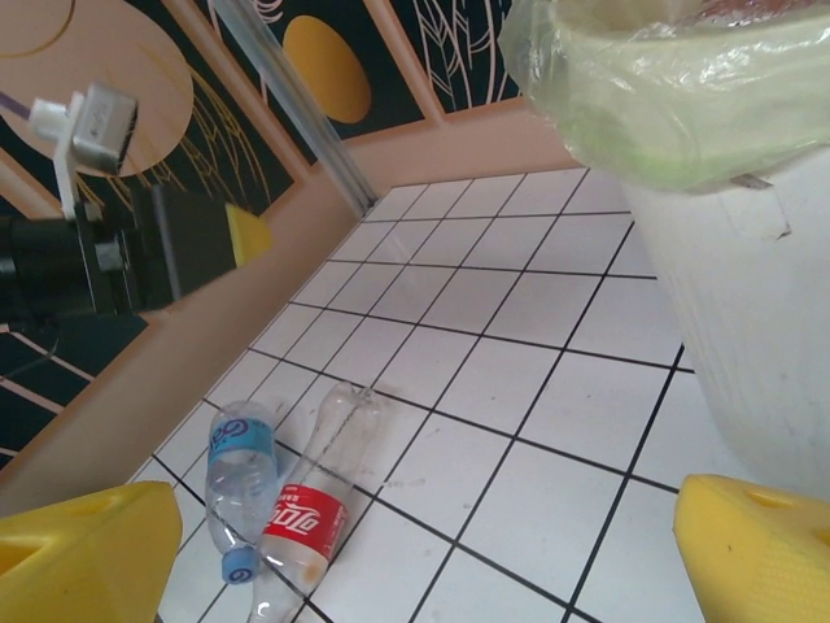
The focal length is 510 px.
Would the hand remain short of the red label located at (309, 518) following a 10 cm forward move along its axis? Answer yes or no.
yes
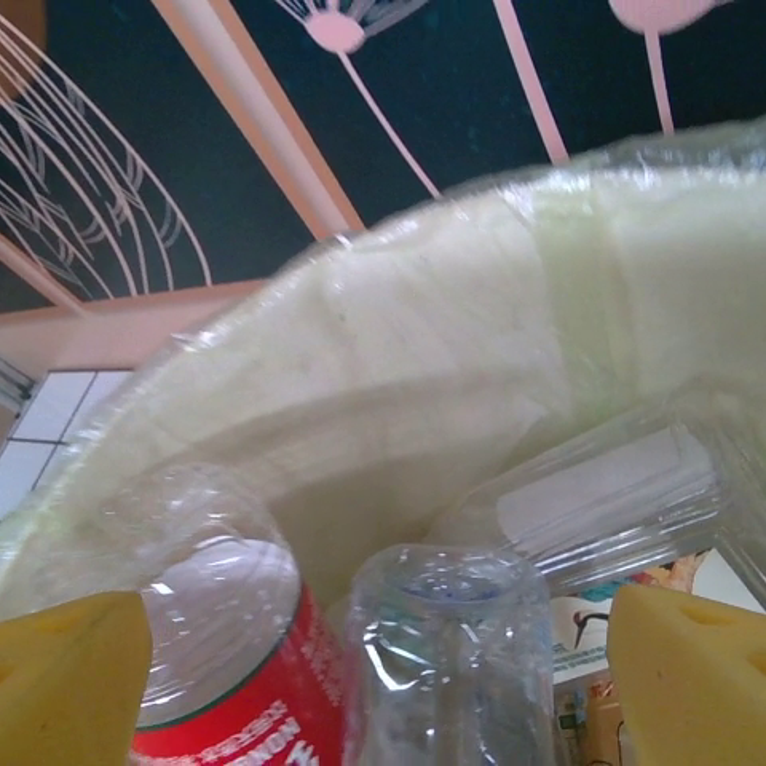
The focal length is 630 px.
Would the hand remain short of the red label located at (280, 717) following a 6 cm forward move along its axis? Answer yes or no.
no
